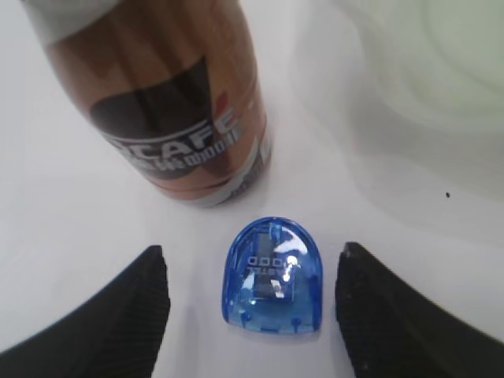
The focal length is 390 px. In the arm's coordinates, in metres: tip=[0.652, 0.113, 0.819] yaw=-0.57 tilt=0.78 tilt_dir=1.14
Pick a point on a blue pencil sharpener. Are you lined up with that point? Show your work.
Blue pencil sharpener: at (272, 276)
Where the gripper would land if it went straight down: (256, 263)
Error right in the image ≈ 0.006 m
Error up in the image ≈ -0.004 m
Image right, in the arm's axes = (cos(yaw), sin(yaw)) = (cos(-0.57), sin(-0.57)) = (0.842, -0.540)
Image up, in the arm's axes = (-sin(yaw), cos(yaw)) = (0.540, 0.842)
Move = error right × image right + error up × image up = 0.006 × (0.842, -0.540) + (-0.004) × (0.540, 0.842) = (0.003, -0.007) m
New position = tip + move = (0.652, 0.113) + (0.003, -0.007) = (0.655, 0.106) m
Length of the move = √(0.003² + (-0.007)²) = 0.008 m
Lined up (within 0.02 m)? 0.008 < 0.02, so yes
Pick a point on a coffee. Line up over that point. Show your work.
Coffee: at (173, 102)
Where the gripper would land if it went straight down: (256, 263)
Error right in the image ≈ -0.014 m
Error up in the image ≈ 0.034 m
Image right, in the arm's axes = (cos(yaw), sin(yaw)) = (cos(-0.57), sin(-0.57)) = (0.842, -0.540)
Image up, in the arm's axes = (-sin(yaw), cos(yaw)) = (0.540, 0.842)
Move = error right × image right + error up × image up = -0.014 × (0.842, -0.540) + 0.034 × (0.540, 0.842) = (0.007, 0.036) m
New position = tip + move = (0.652, 0.113) + (0.007, 0.036) = (0.659, 0.149) m
Length of the move = √(0.007² + 0.036²) = 0.037 m
Lined up before the move (within 0.02 m)? 0.037 ≥ 0.02, so no
